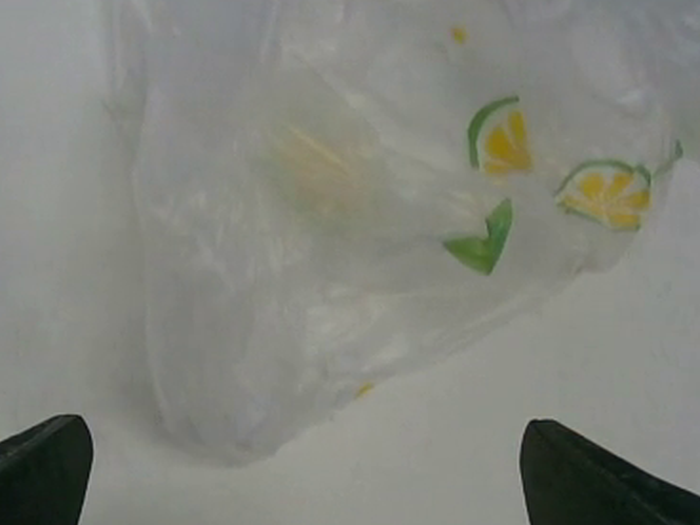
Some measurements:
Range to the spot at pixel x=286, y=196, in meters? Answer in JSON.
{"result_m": 0.363}
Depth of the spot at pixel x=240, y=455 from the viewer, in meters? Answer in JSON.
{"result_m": 0.334}
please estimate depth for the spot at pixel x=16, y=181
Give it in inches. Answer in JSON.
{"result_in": 12.6}
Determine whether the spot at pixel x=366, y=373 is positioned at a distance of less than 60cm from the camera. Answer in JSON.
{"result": true}
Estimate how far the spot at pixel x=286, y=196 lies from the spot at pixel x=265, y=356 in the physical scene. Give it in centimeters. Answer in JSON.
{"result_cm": 7.8}
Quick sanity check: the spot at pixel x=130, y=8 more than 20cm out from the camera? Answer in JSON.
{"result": true}
